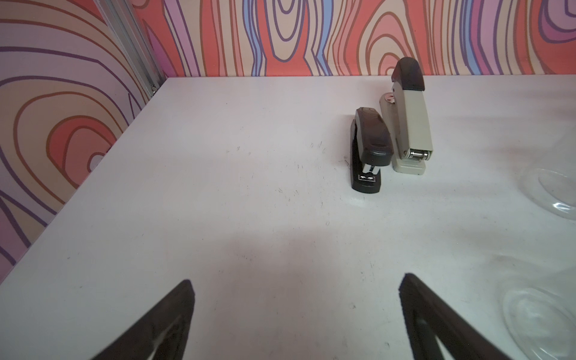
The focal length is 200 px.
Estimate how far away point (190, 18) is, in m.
0.345
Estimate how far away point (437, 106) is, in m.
0.306
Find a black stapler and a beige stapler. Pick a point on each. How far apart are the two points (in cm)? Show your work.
Black stapler: pixel (370, 141), depth ≈ 19.1 cm
Beige stapler: pixel (403, 105), depth ≈ 23.9 cm
Offset in the image plane ≈ 7.5 cm
Depth offset = 23.9 − 19.1 = 4.8 cm
Total distance = √(offset in the image plane² + depth offset²) = √(7.5² + 4.8²) = 8.9 cm
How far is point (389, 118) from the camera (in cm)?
27.7
